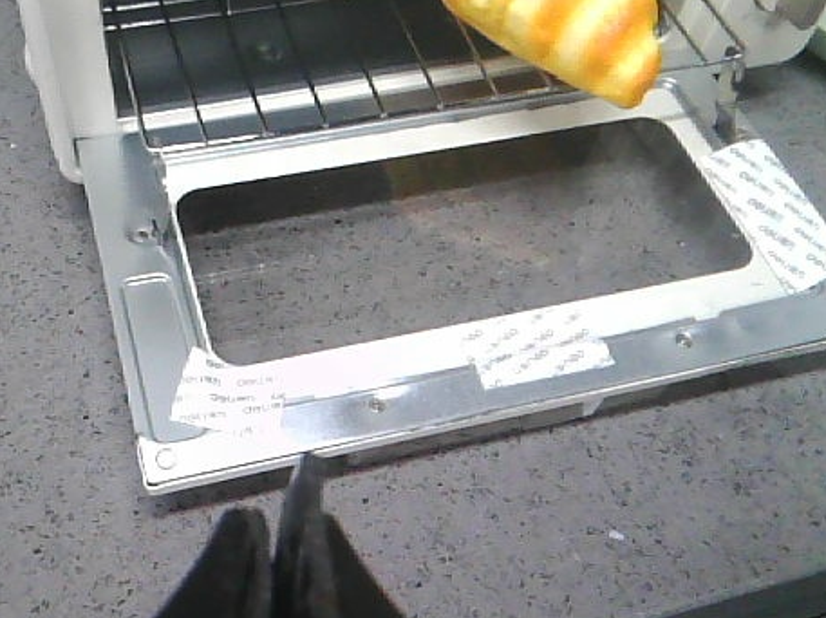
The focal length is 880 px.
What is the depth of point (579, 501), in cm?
32.7
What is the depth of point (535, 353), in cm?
31.9
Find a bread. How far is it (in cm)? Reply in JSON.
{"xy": [588, 31], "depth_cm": 32.6}
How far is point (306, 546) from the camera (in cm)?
10.7
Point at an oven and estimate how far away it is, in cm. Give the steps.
Position in the image: (272, 143)
Edge pixels: (97, 236), (784, 171)
Apparent span = sqrt((784 - 97)**2 + (236 - 171)**2) = 690 px
True span ~ 28.2 cm
Distance = focal length * true span / apparent span = 880 * 28.2 / 690 = 36.0 cm
